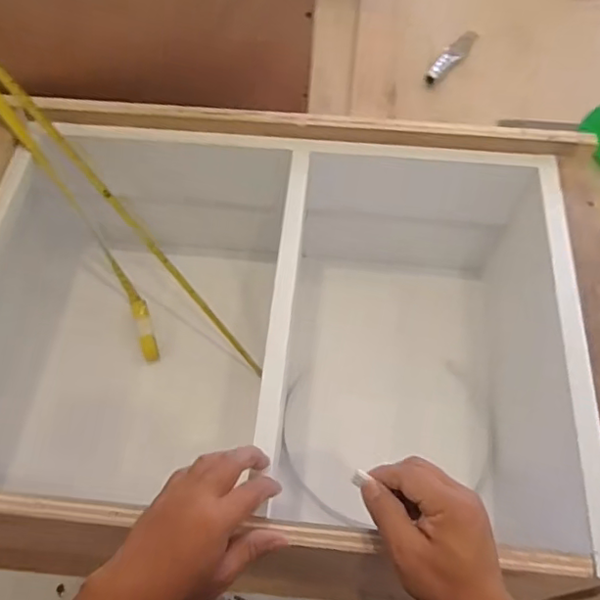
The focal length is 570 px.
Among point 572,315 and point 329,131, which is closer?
point 572,315

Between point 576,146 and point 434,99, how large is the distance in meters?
0.449

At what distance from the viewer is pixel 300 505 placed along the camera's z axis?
66.6cm

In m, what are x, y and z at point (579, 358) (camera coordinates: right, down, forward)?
(0.258, 0.058, 0.552)

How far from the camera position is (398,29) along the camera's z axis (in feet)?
3.993

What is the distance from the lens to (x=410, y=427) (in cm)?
72.3

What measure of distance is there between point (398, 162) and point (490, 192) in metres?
0.133

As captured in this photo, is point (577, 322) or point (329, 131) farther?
point (329, 131)

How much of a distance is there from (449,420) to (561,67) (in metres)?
0.770

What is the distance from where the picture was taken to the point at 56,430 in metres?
0.675

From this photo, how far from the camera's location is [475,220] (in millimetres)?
848

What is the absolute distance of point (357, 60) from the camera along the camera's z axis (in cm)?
113.8

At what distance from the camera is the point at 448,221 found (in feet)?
2.841

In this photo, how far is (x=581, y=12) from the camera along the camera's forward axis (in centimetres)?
127.6

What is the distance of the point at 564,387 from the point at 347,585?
0.313 meters

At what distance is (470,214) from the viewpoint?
0.848m

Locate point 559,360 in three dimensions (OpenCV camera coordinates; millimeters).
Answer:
(244, 61, 562)

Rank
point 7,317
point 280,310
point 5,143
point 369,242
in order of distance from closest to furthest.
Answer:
point 280,310 < point 5,143 < point 7,317 < point 369,242

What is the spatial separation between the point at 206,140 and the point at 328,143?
0.146 meters

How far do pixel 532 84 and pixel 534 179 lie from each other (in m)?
0.525

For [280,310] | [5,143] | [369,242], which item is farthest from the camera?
[369,242]

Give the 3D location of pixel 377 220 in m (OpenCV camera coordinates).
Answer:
(0.113, -0.113, 0.897)

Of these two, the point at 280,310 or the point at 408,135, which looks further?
the point at 408,135
